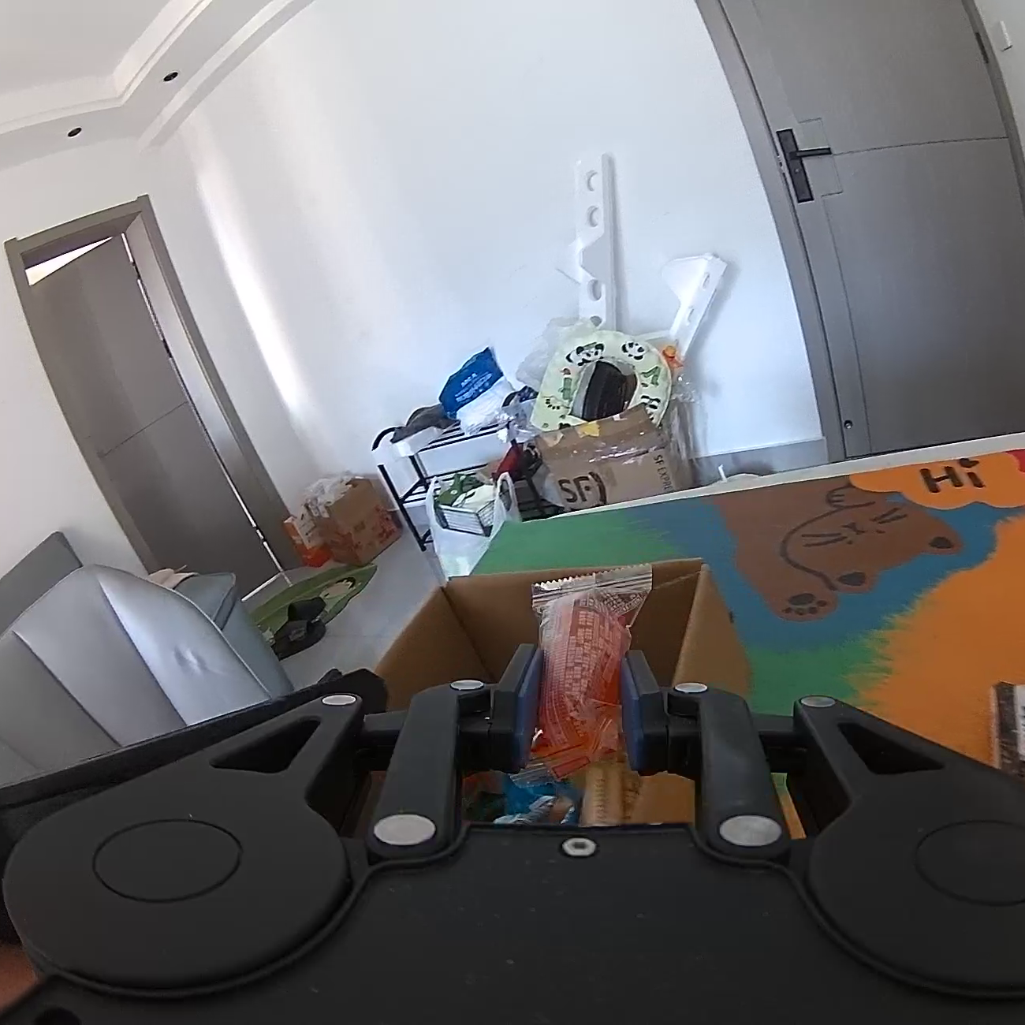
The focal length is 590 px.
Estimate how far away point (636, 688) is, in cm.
10.8
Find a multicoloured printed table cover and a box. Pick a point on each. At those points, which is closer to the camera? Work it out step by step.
Multicoloured printed table cover: pixel (906, 589), depth: about 33.3 cm
Box: pixel (625, 457), depth: about 174.1 cm
Compare the depths: 33.3 < 174.1
Closer to the camera: multicoloured printed table cover
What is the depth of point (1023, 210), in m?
1.226
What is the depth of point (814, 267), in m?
1.570
